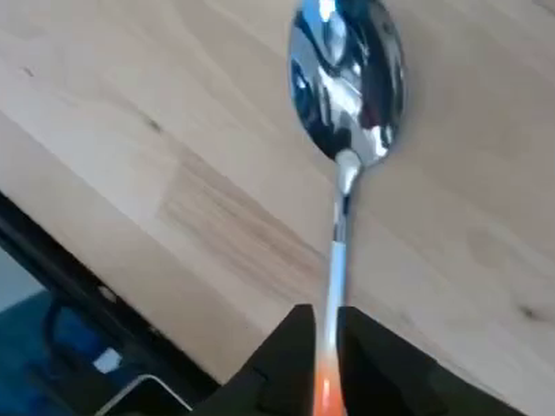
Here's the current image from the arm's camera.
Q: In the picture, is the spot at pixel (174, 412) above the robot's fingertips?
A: no
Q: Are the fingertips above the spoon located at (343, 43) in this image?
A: no
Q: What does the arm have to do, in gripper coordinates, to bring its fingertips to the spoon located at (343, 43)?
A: 0.4 centimetres right, 6.6 centimetres up and 3.4 centimetres forward
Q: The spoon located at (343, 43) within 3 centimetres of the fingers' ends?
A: no
